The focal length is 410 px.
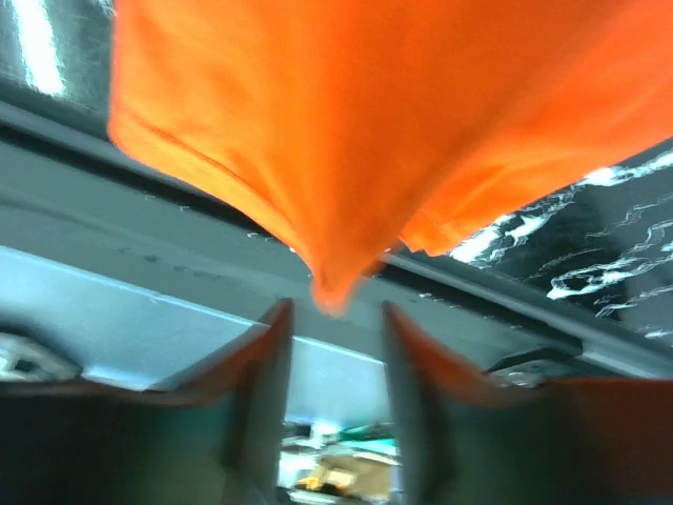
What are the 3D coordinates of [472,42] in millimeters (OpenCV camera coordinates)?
(38, -62, 117)

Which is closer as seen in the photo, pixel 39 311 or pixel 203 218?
pixel 203 218

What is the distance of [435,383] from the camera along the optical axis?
7.6cm

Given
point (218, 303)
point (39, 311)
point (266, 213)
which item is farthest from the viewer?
point (39, 311)

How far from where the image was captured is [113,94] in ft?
0.515

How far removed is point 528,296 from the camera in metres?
0.240

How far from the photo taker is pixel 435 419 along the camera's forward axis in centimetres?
6.6

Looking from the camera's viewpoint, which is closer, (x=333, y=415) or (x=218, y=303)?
(x=218, y=303)

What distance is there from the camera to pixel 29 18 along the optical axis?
13.5 cm

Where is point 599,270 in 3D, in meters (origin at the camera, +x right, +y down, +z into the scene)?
(0.132, 0.007, 0.209)

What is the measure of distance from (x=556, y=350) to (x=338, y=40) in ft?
0.880

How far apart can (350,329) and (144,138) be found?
206mm

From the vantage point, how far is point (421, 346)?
10.0 cm

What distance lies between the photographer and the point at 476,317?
26.7cm

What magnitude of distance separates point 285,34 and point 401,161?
0.054 m

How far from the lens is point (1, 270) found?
31.5cm

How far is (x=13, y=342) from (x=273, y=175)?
1.580 ft

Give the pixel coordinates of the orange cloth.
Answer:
(335, 283)
